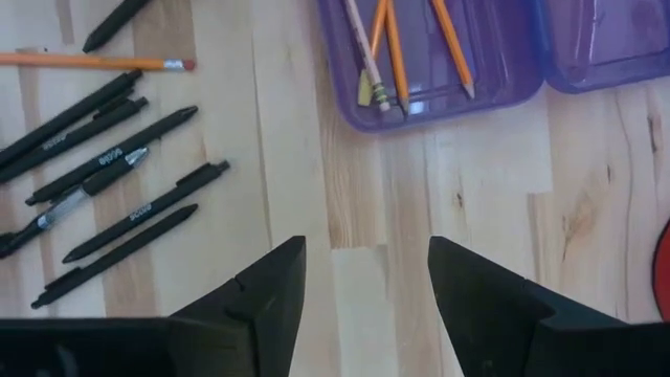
Question: If the black pen at (175, 119) is the target, which direction of camera turn would correct the aim, right or left?
Answer: left

Question: If I crop the image to keep only what lies left of the gripper, will the black pen at (175, 119) still be in the crop?
Answer: yes

